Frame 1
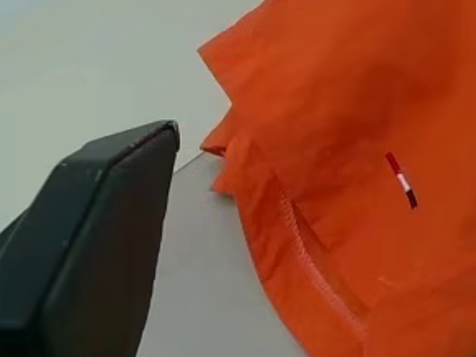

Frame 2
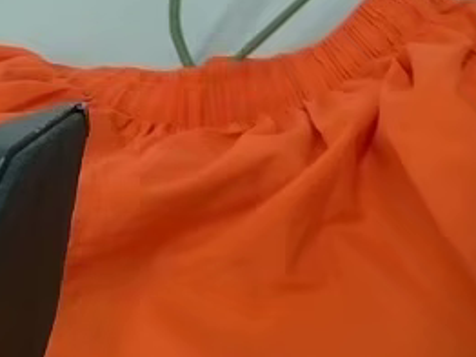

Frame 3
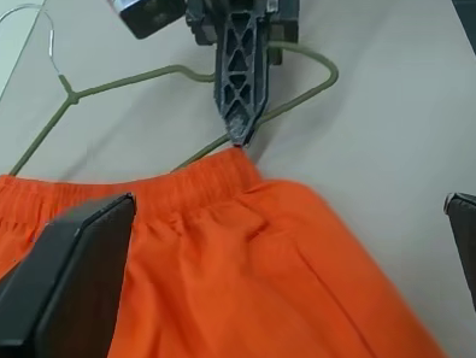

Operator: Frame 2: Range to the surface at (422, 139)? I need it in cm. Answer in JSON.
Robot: {"value_cm": 24.2}
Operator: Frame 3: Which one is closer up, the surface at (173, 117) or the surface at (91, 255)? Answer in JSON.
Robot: {"value": "surface at (91, 255)"}
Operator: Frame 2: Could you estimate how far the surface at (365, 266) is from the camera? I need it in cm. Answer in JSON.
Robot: {"value_cm": 23.9}
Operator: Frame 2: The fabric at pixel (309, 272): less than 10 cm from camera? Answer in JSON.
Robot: {"value": false}
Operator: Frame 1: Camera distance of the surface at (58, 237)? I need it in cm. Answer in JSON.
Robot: {"value_cm": 7.0}
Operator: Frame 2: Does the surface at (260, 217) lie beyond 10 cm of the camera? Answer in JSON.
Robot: {"value": true}
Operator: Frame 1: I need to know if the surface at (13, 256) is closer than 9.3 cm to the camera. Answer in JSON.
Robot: {"value": true}
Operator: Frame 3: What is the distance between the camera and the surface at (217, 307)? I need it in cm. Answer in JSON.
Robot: {"value_cm": 22.3}
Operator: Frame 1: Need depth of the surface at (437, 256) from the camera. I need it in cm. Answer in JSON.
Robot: {"value_cm": 25.7}
